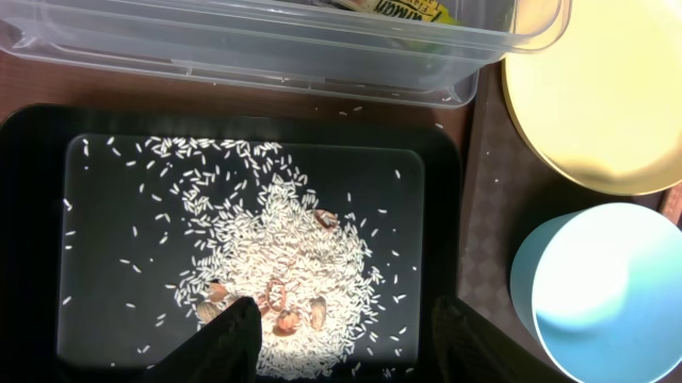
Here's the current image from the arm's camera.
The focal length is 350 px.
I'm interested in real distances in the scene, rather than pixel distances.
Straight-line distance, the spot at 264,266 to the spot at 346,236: 6 centimeters.
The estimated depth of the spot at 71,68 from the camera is 23 centimeters.
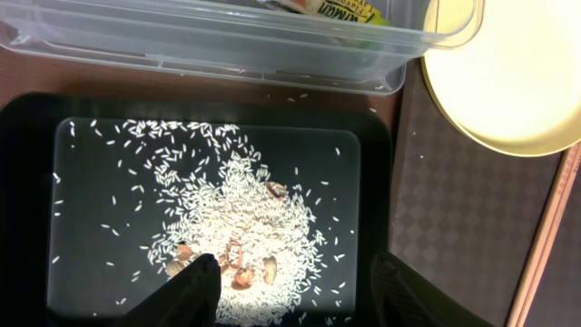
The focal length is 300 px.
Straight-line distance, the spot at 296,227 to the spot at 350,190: 6 centimeters.
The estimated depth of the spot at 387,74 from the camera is 24 centimeters.
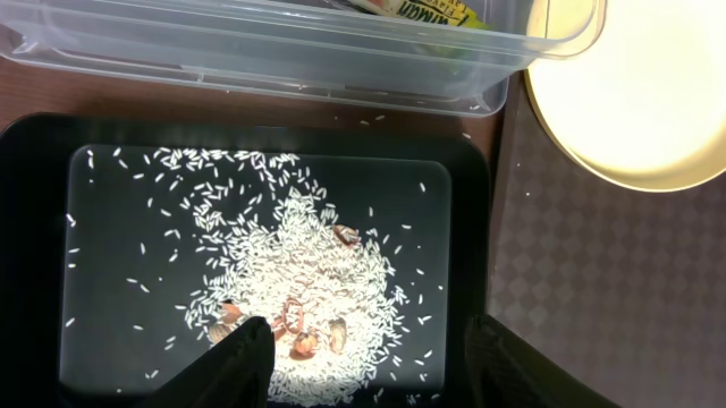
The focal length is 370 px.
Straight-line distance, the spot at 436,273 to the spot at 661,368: 19 centimeters.
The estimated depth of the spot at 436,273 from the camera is 25 centimeters.
